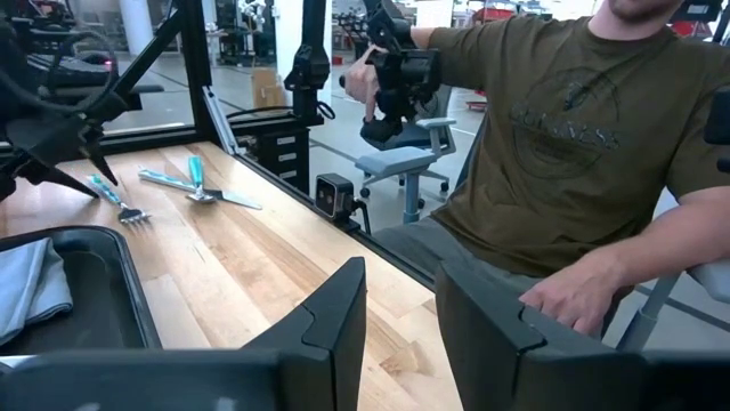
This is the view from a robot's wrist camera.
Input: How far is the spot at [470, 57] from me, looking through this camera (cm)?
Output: The range from the camera to the spot at [470, 57] is 62.4 centimetres.
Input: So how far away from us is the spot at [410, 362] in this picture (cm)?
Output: In this image, the depth of the spot at [410, 362] is roughly 29.2 centimetres.
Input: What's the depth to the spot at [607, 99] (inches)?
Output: The z-distance from the camera to the spot at [607, 99] is 19.9 inches.
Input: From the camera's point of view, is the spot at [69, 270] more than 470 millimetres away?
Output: no
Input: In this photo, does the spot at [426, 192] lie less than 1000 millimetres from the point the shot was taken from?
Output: no
